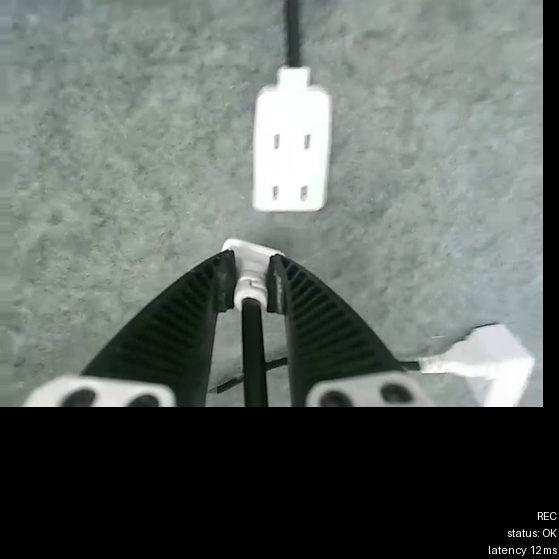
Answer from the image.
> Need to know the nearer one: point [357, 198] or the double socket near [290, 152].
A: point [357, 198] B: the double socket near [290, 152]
B
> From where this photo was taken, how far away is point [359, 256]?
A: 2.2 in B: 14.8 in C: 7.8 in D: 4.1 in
C
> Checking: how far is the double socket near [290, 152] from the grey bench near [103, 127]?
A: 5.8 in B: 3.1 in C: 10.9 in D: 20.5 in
B
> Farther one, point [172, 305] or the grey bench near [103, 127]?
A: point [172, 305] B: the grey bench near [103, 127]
B
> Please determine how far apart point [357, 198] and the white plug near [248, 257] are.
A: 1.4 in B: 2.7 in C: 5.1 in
B
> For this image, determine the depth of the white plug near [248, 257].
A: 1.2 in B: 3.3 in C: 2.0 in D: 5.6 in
D
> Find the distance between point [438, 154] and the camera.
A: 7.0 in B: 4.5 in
A
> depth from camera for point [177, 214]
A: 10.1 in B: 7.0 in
B
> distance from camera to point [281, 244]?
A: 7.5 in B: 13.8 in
A
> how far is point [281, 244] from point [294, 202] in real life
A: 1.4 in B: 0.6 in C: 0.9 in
A
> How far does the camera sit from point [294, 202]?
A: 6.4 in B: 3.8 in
A
